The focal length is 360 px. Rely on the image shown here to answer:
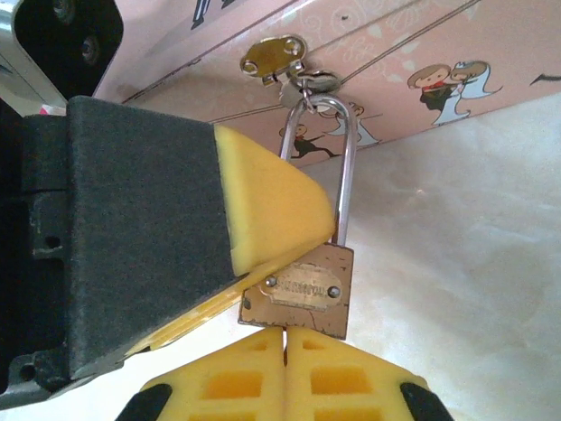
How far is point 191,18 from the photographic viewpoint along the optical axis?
12.2cm

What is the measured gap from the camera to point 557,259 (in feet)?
0.379

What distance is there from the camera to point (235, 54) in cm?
10.9

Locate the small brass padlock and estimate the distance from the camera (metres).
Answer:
(299, 301), 0.094 metres

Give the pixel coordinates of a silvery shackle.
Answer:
(346, 163)

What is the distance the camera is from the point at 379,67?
11.5 centimetres

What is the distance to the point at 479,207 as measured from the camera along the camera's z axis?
0.134m

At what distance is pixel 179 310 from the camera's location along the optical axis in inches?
2.69

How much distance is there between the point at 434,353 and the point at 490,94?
9.7 centimetres

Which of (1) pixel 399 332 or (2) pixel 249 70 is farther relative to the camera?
(1) pixel 399 332

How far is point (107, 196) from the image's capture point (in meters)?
0.071

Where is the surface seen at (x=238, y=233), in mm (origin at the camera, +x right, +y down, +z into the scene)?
(-9, 5, 74)

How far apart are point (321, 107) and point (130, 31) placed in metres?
0.094

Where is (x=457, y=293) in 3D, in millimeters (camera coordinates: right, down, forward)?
(65, 30, 130)

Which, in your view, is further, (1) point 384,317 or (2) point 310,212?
(1) point 384,317

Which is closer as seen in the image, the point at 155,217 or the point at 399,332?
the point at 155,217

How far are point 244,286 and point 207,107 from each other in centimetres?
7.6

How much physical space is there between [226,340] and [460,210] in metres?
0.128

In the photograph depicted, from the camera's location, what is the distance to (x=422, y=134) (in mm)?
155
